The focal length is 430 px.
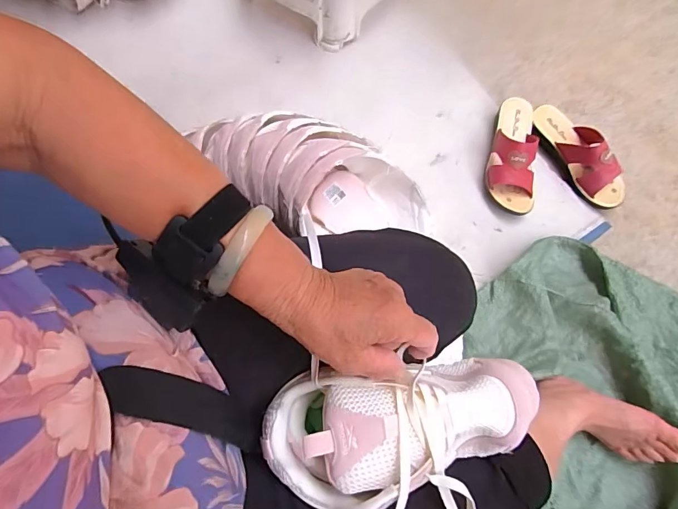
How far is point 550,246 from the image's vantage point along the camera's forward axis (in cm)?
76.5

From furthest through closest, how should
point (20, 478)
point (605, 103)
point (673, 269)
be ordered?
point (605, 103), point (673, 269), point (20, 478)

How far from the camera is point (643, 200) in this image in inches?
31.73

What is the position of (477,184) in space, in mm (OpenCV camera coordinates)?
(258, -131, 793)

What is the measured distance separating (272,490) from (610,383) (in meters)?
0.625

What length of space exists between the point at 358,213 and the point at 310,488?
33.7 centimetres

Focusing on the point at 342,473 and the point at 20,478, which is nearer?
the point at 20,478

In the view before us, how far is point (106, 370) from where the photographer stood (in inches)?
9.92

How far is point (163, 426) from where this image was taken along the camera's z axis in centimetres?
25.9

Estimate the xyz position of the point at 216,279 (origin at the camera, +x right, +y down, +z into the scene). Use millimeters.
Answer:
(-75, 15, 261)

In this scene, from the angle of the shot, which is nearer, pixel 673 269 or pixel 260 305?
pixel 260 305

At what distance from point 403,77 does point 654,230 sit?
1.827 feet

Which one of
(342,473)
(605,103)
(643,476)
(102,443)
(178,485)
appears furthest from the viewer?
(605,103)

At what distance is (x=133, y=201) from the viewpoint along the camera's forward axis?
0.244m

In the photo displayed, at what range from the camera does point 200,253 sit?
25.7 centimetres

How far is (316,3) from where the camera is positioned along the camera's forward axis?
2.646ft

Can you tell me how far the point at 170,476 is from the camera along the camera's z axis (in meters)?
0.251

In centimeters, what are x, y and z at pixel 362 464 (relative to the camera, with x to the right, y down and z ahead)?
(1.7, 15.5, 31.5)

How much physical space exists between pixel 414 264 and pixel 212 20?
815mm

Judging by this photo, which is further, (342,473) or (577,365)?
(577,365)

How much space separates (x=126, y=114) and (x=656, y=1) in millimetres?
1179

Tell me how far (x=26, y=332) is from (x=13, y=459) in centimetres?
4.8

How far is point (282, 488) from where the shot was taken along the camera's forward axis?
34.2 centimetres
